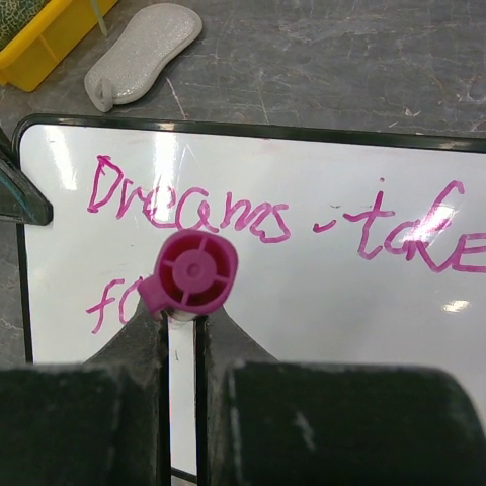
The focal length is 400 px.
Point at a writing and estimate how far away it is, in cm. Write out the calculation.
Position in the image: (239, 215)
Edges: (93, 183), (289, 230)
Apparent size = √((289 - 93)² + (230 - 183)²) = 202 px
True size ≈ 10.5 cm
Depth = focal length × true size / apparent size = 400 × 10.5 / 202 = 20.8 cm
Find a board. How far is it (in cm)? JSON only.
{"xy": [372, 238], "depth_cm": 17.1}
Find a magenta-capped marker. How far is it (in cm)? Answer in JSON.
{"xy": [194, 273], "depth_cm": 7.2}
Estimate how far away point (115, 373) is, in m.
0.040
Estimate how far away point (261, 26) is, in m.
0.427
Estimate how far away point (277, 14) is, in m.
0.429
